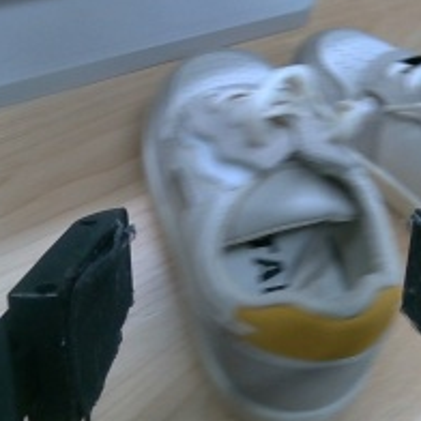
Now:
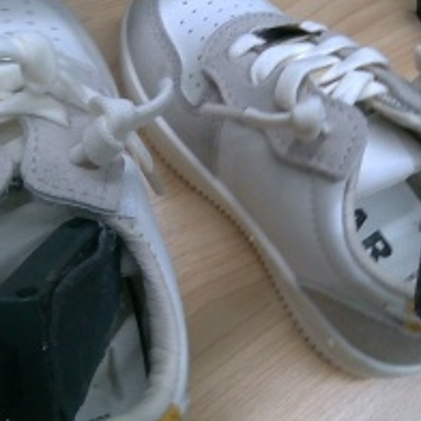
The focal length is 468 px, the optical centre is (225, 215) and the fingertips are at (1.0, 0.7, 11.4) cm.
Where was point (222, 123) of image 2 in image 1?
[383, 124]
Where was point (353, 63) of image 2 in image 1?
out of view
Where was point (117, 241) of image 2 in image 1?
[346, 191]
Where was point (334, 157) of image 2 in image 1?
out of view
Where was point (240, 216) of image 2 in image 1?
[397, 190]
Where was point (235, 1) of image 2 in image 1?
[372, 45]
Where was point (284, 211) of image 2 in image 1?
out of view
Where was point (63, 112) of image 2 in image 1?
[312, 113]
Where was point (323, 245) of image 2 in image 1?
out of view
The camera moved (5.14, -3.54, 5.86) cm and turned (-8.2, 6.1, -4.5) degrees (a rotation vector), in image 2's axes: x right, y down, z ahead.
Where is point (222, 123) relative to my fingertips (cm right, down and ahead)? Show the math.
Match in image 1: (383, 124)
Lens distortion: small
With the camera's turn undone = (383, 124) rotated by (8.2, -6.1, 4.5) degrees = (343, 67)
Shift in x = 343 - 222 = 121 px
Pixels from centre = 343 - 225 = 118 px
Depth = (focal length · move right - pixels from centre · move ahead) / shift = (468 · 5.14 - 118 · 5.86) / 121 = (2405.52 - 691.48) / 121 = 1714.04 / 121 = 14.2 cm
Right of the camera = (x - centre x) · depth / focal length = (222 - 225) · 14.2 / 468 = -0.1 cm
Down from the camera = (y - centre y) · depth / focal length = (123 - 215) · 14.2 / 468 = -2.8 cm
Offset = (right, down, depth) - fingertips = (-0.1, -2.8, 14.2) - (1.0, 0.7, 11.4) = (-1.1, -3.5, 2.8) cm
Between the fingers? no
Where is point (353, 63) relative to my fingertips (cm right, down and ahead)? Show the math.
Match in image 1: out of view, so can't triangulate
Estimated depth ≈ 12.8 cm
Right of the camera = (x - centre x) · depth / focal length = (353 - 225) · 12.8 / 468 = 3.5 cm
Down from the camera = (y - centre y) · depth / focal length = (63 - 215) · 12.8 / 468 = -4.2 cm
Offset = (right, down, depth) - fingertips = (3.5, -4.2, 12.8) - (1.0, 0.7, 11.4) = (2.5, -4.9, 1.4) cm
Between the fingers? no
